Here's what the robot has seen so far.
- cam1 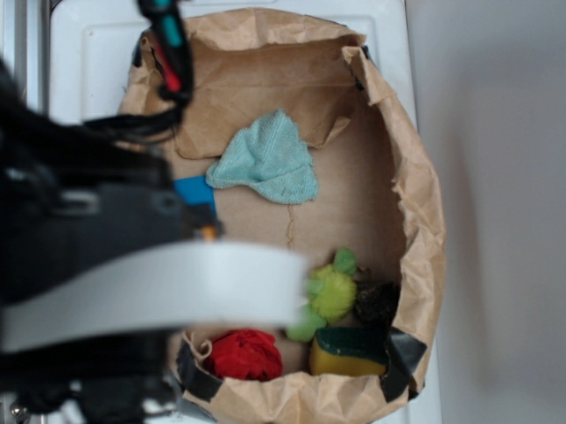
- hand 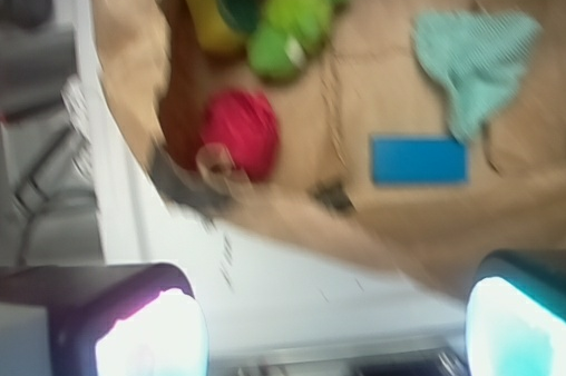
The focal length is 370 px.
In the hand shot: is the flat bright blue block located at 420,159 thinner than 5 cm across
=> yes
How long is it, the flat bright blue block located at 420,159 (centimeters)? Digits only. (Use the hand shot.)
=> 6.2
